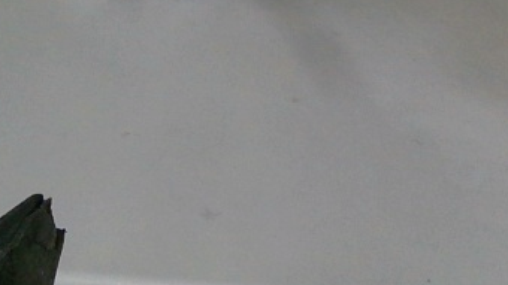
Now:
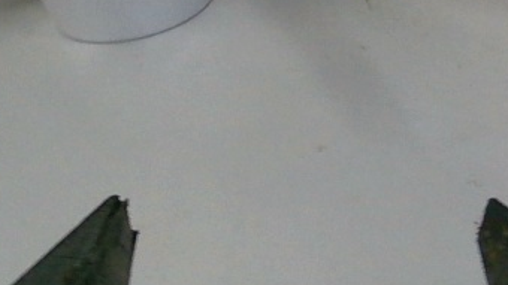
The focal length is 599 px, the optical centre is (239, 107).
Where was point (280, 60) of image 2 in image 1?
[263, 33]
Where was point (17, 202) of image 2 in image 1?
[23, 103]
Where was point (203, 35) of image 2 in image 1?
[197, 3]
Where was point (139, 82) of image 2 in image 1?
[137, 30]
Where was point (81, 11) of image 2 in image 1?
out of view
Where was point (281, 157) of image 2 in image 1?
[260, 102]
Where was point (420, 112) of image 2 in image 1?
[378, 87]
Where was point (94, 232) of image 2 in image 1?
on the gripper
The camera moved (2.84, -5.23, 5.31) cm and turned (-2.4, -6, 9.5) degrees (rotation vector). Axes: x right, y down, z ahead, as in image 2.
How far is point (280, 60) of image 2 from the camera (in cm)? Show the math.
Match in image 1: (263, 33)
Lens distortion: small
Without the rotation = (263, 33) rotated by (2.4, 6, -9.5) degrees = (311, -2)
Disparity in y = -2 - 60 = -62 px
Pixels from centre = -2 - 107 = -109 px
Depth = (focal length · move down - pixels from centre · move ahead) / disparity = (599 · (-5.23) - (-109) · 5.31) / (-62) = (-3132.77 - (-578.79)) / (-62) = -2553.98 / (-62) = 41.2 cm
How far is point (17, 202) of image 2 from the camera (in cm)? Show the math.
Match in image 1: (23, 103)
Lens distortion: small
Without the rotation = (23, 103) rotated by (2.4, 6, -9.5) degrees = (91, 108)
Disparity in y = 108 - 202 = -94 px
Pixels from centre = 108 - 107 = 1 px
Depth = (focal length · move down - pixels from centre · move ahead) / disparity = (599 · (-5.23) - 1 · 5.31) / (-94) = (-3132.77 - 5.31) / (-94) = -3138.08 / (-94) = 33.4 cm
